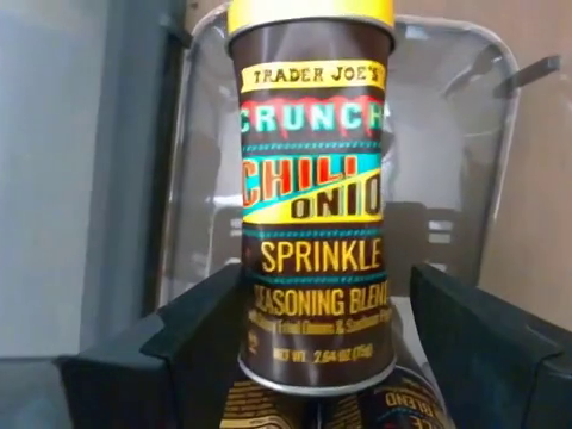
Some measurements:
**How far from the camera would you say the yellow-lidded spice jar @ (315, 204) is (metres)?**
Along the camera's viewing axis, the yellow-lidded spice jar @ (315, 204) is 0.09 m out.

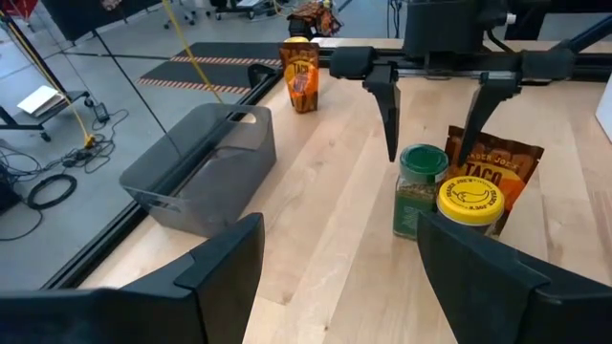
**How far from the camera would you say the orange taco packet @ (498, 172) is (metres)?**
Along the camera's viewing axis, the orange taco packet @ (498, 172) is 0.29 m out.

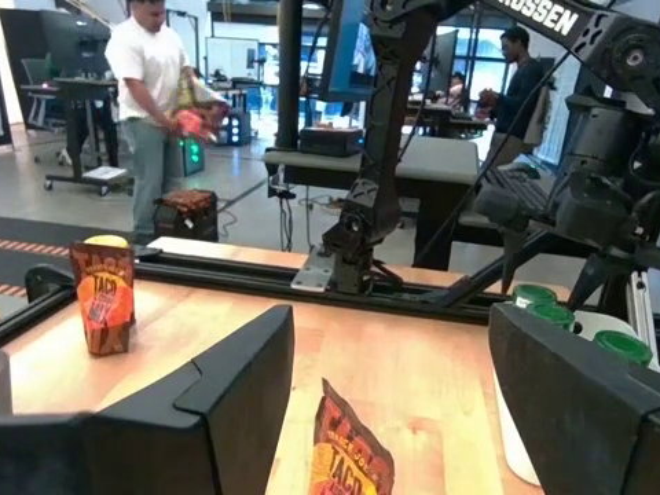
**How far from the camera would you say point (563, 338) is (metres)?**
Along the camera's viewing axis, point (563, 338) is 0.08 m out.

